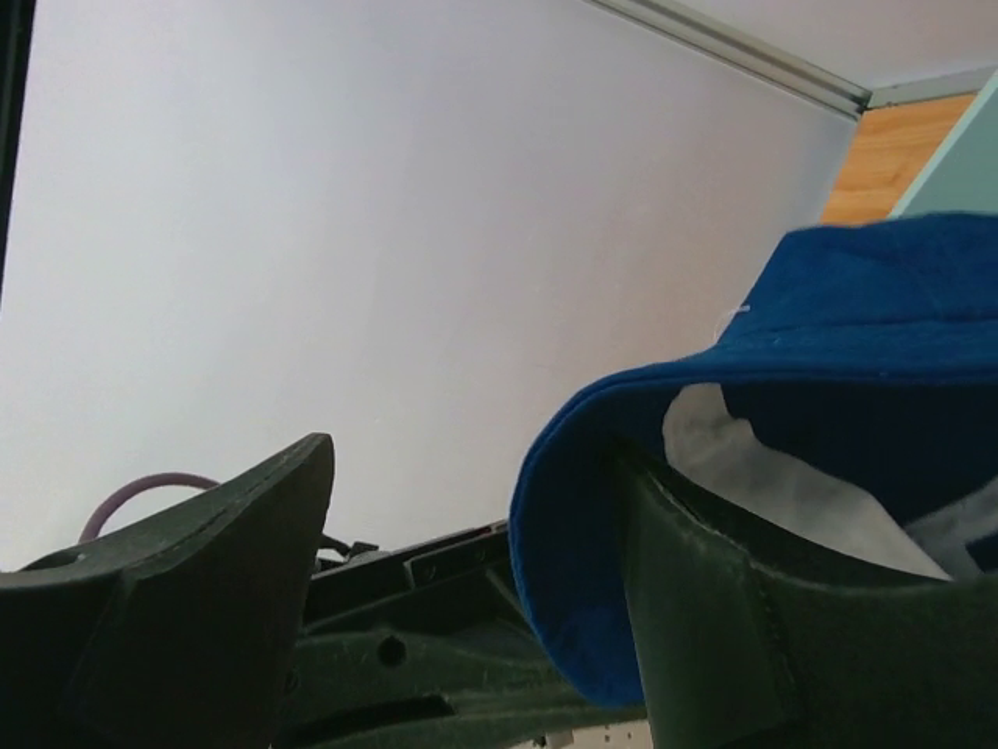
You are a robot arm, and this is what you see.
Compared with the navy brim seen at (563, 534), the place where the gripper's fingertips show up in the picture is higher.
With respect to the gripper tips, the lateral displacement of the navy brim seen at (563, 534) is 22 millimetres right.
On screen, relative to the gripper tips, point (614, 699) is lower.
